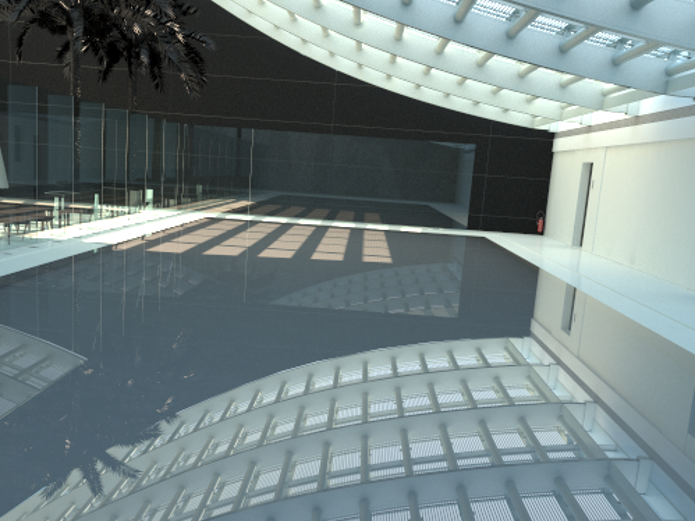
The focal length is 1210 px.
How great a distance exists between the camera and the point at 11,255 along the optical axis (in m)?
19.8

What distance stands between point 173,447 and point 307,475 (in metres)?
0.96

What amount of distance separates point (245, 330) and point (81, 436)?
221 inches

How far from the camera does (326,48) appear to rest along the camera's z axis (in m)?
35.3

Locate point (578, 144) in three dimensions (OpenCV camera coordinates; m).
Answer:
(6.57, -3.14, 36.85)

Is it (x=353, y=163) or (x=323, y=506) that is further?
(x=353, y=163)

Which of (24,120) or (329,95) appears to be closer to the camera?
(24,120)

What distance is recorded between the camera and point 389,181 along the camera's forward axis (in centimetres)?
4075

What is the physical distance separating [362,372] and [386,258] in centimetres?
1521

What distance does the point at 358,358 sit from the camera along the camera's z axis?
1170cm

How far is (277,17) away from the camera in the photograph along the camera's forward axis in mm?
35240

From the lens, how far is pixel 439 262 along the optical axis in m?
25.9

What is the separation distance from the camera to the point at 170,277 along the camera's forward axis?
1844 centimetres

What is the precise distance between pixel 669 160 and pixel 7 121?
13.0 m

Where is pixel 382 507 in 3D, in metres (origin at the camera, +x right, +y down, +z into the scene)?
(0.19, 1.28, 6.37)

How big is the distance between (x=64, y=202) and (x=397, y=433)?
17606 millimetres

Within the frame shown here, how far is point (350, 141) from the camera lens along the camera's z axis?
4068 cm

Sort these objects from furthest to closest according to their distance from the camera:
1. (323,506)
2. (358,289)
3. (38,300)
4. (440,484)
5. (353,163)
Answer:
(353,163)
(358,289)
(38,300)
(440,484)
(323,506)

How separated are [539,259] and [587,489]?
872 inches

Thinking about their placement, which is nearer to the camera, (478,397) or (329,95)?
(478,397)

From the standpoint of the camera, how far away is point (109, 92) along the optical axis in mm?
41994

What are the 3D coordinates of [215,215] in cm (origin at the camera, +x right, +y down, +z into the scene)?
(-422, -138, 4019)

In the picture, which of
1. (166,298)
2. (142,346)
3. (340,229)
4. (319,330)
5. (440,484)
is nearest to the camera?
(440,484)
